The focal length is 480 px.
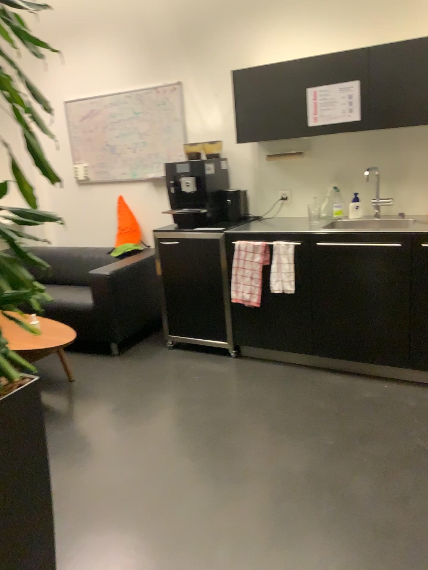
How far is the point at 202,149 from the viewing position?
3416 mm

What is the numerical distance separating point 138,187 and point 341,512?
2.96 meters

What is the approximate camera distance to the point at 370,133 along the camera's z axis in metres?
3.06

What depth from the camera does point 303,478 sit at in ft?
6.64

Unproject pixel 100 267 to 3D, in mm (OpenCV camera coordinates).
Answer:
(-799, -82, 3373)

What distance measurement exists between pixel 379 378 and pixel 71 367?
2053 mm

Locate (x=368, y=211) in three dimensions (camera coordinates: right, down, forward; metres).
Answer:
(1.04, -0.45, 3.18)

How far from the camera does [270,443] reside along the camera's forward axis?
7.52 feet

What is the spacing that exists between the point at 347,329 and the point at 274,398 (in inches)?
23.9

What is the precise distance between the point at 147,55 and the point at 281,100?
4.42 feet

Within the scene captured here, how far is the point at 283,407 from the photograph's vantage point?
2604mm

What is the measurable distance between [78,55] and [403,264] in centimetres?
315

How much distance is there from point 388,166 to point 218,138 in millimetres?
1243

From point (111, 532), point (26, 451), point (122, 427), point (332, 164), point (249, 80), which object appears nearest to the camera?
point (26, 451)

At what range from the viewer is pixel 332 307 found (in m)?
2.85

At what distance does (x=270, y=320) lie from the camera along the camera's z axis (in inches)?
121

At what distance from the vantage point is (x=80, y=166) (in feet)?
13.9

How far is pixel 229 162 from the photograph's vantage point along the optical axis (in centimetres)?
356

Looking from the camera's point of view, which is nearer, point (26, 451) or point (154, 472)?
point (26, 451)

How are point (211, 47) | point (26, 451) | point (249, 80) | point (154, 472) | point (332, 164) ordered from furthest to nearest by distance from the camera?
point (211, 47)
point (332, 164)
point (249, 80)
point (154, 472)
point (26, 451)

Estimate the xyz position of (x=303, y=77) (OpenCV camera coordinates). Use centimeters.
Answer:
(54, -120, 285)

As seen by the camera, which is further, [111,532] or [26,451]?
[111,532]

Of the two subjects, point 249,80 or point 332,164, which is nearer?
point 249,80
